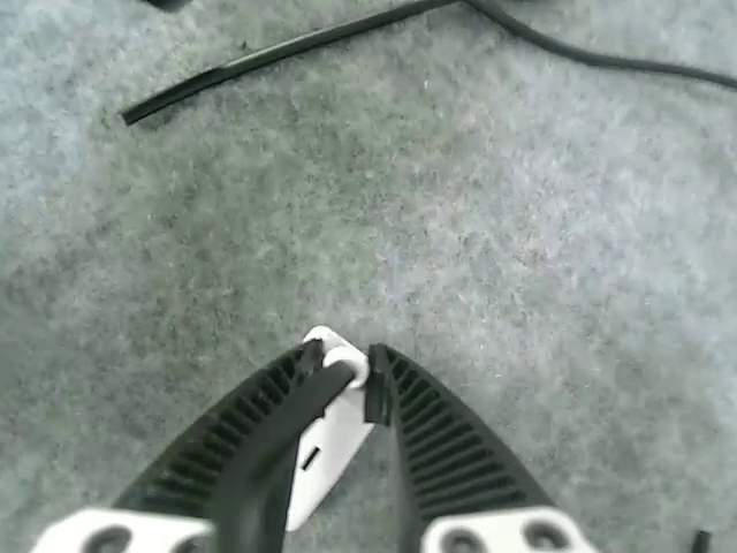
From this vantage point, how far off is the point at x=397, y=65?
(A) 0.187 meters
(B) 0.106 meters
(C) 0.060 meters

(A) 0.187 meters

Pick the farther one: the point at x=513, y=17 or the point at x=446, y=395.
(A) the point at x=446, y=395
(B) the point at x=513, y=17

(B) the point at x=513, y=17

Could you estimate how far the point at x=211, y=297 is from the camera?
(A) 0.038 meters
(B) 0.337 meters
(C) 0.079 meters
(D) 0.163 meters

(D) 0.163 meters

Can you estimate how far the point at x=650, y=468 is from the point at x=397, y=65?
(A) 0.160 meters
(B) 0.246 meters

(A) 0.160 meters

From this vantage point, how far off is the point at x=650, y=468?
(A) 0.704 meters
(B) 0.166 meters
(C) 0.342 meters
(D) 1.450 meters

(B) 0.166 meters

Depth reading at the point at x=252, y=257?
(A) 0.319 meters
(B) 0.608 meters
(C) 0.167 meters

(C) 0.167 meters

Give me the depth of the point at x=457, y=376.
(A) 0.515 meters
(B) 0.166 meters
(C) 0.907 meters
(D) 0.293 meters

(B) 0.166 meters

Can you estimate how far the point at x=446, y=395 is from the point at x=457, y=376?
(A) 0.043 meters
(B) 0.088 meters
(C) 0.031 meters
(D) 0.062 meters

(D) 0.062 meters

